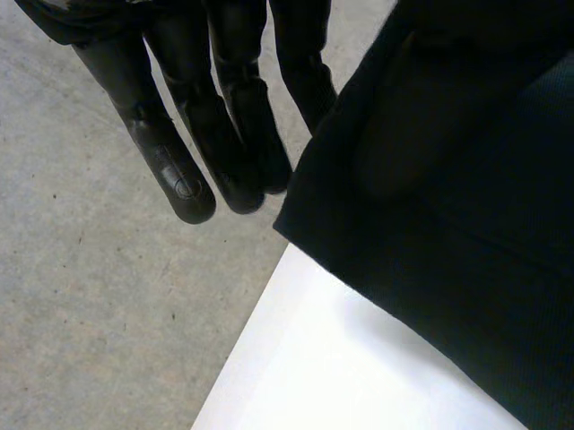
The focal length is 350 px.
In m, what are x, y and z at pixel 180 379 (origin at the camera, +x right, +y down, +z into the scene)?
(-0.154, 0.232, 0.503)

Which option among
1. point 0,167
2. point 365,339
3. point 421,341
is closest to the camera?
point 421,341

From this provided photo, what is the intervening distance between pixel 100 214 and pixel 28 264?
4.30 inches

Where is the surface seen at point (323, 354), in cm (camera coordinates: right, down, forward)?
(2.6, 10.2, 26.2)

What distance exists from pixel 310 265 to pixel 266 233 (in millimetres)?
165

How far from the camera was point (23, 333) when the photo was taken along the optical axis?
1.491 ft

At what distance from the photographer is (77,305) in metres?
0.472

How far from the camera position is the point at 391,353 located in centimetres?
19.5

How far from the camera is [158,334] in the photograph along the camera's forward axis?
1.634ft

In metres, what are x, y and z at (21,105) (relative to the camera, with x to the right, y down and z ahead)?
(-0.354, -0.151, 0.465)

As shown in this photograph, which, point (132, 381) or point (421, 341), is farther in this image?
point (132, 381)

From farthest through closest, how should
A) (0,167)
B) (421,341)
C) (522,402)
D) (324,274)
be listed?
(0,167) → (324,274) → (421,341) → (522,402)

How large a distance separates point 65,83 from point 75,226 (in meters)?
0.197

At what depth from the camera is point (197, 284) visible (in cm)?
51.5

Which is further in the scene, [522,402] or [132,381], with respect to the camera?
[132,381]

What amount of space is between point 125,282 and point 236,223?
176 millimetres

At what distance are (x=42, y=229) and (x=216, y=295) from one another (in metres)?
0.249

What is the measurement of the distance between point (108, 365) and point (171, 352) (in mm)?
84

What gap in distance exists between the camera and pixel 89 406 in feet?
1.546

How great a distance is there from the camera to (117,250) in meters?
0.488

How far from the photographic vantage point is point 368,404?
0.190 m

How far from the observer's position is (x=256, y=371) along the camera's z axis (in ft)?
1.218

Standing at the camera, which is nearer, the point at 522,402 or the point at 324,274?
the point at 522,402
